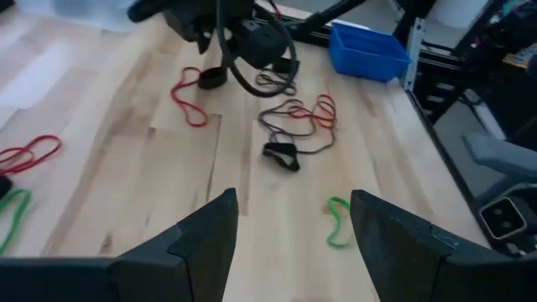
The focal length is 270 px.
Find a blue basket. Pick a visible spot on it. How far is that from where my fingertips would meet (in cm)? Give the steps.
Where the fingertips would meet: at (296, 201), depth: about 11.0 cm
Blue basket: at (367, 54), depth: about 51.0 cm
Ahead = object depth - fingertip depth = 51.0 - 11.0 = 40.0 cm
Right of the fingertips: about 17.3 cm
Down from the fingertips: about -20.6 cm
Distance = sqrt(ahead^2 + right^2 + down^2) = sqrt(40.0^2 + 17.3^2 + (-20.6)^2) = 48.2 cm
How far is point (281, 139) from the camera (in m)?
0.39
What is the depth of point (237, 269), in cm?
25.8
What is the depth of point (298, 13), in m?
0.66
